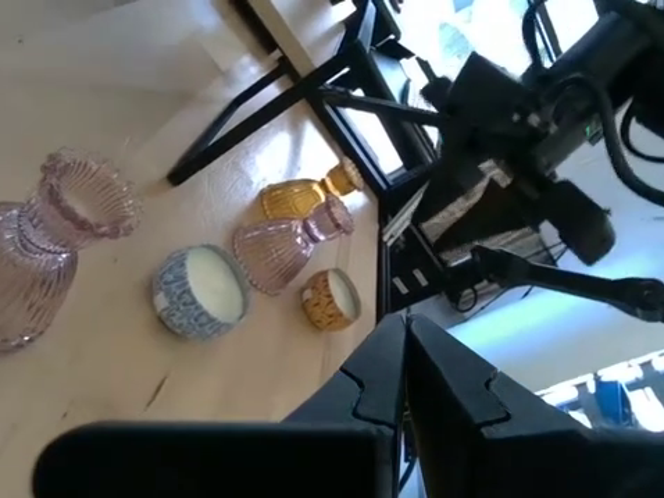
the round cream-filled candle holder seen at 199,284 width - 5.9 centimeters
